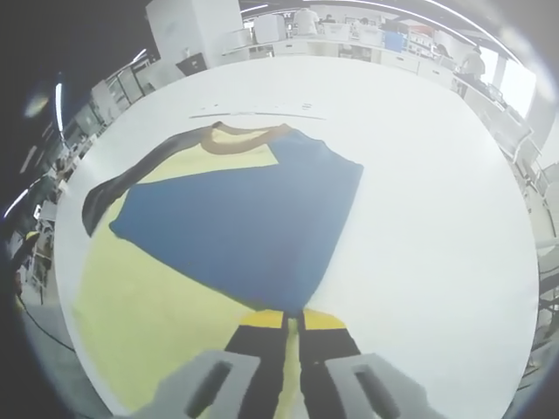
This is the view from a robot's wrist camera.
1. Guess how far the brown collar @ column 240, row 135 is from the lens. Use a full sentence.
The distance from the camera to the brown collar @ column 240, row 135 is 220 mm.
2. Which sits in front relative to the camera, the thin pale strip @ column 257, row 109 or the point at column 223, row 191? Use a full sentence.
In this photo, of the thin pale strip @ column 257, row 109 and the point at column 223, row 191, the one closer to the camera is the point at column 223, row 191.
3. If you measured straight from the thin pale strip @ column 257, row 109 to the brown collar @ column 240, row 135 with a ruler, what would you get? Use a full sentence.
The Euclidean distance from the thin pale strip @ column 257, row 109 to the brown collar @ column 240, row 135 measures 98 mm.
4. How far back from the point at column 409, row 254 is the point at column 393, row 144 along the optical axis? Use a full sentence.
Taking the point at column 409, row 254 as the reference, the point at column 393, row 144 is farther away by 67 mm.
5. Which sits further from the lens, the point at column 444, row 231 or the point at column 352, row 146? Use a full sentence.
Between the point at column 352, row 146 and the point at column 444, row 231, the one lying at greater depth is the point at column 352, row 146.
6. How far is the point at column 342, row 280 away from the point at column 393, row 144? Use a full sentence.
The direct distance between the point at column 342, row 280 and the point at column 393, row 144 works out to 186 mm.
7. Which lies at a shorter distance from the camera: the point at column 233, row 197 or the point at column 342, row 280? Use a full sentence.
Comparing the point at column 233, row 197 and the point at column 342, row 280, the smaller distance from the camera belongs to the point at column 342, row 280.
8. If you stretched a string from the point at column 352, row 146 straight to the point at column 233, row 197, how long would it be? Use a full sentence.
The distance from the point at column 352, row 146 to the point at column 233, row 197 is 147 mm.
